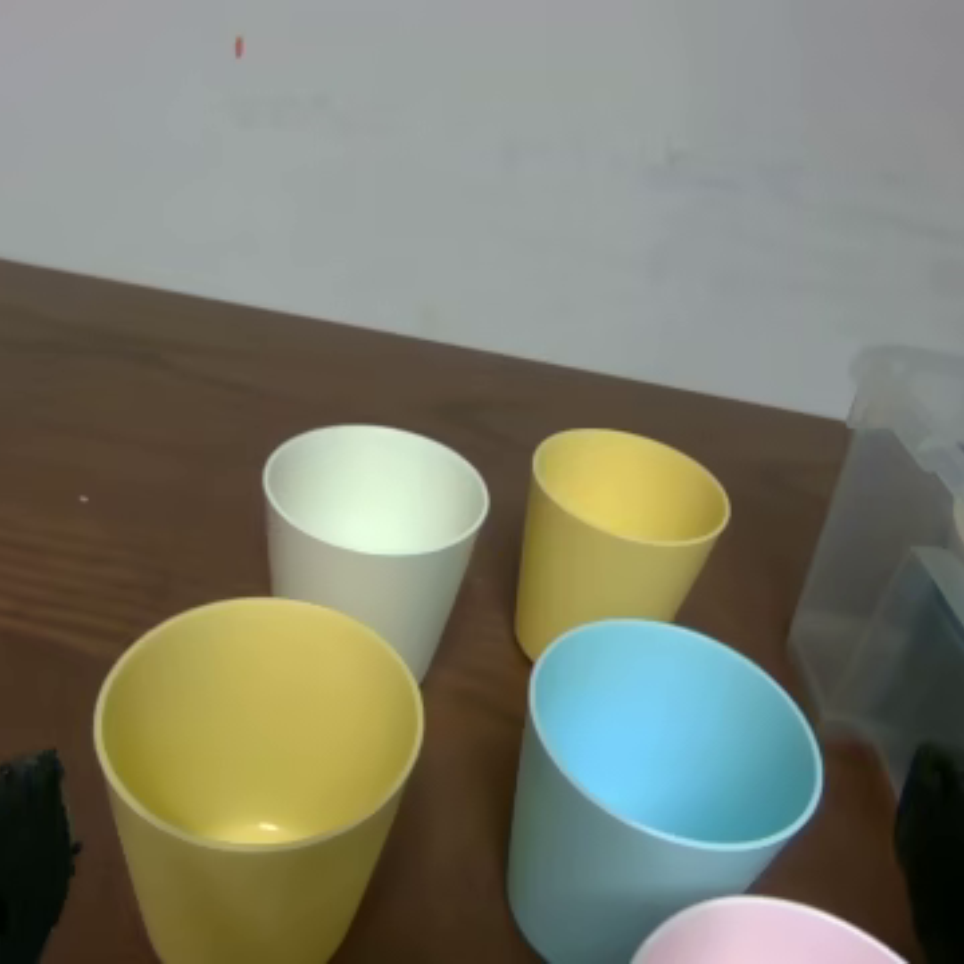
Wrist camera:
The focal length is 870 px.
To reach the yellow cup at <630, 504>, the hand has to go right.
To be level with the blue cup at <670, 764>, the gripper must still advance 5.3 inches.
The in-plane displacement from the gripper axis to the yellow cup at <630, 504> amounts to 2.7 inches right and 3.8 inches down.
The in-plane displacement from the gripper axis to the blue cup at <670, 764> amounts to 2.5 inches right and 4.9 inches down.
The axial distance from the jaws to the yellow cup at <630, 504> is 10.0 inches.
